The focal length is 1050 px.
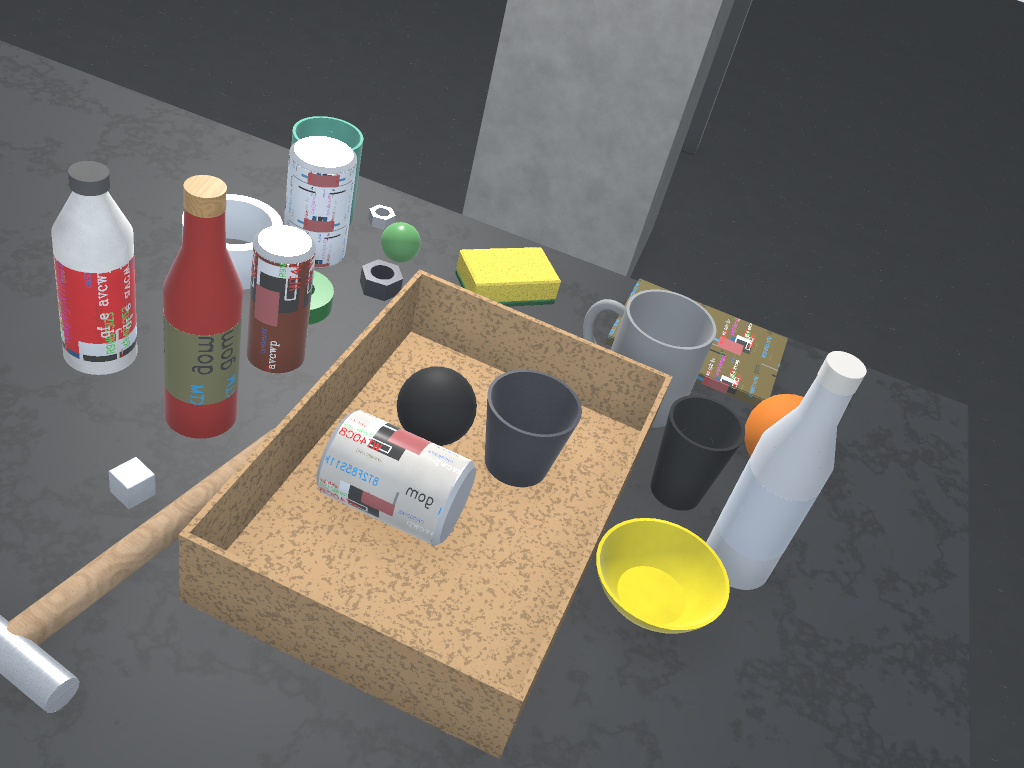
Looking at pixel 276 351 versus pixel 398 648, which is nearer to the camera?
pixel 398 648

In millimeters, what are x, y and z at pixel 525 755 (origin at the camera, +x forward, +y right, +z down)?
(734, 9, 260)

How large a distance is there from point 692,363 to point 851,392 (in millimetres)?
225

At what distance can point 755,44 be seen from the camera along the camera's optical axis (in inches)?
142.86

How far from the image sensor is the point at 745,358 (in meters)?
1.112

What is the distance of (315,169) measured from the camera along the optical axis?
100.9 cm

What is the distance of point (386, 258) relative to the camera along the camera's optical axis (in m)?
1.129

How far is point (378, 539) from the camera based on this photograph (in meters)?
0.843

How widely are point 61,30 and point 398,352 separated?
2167mm

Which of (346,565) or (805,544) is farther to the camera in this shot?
(805,544)

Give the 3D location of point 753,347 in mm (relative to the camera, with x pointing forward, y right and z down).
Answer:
(1130, 260, -39)

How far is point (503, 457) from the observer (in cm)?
89.2

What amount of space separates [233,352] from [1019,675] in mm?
1516

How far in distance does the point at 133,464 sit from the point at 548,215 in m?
1.489

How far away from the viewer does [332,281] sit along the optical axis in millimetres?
1080

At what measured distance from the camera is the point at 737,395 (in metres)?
1.076

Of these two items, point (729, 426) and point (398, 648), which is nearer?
point (398, 648)
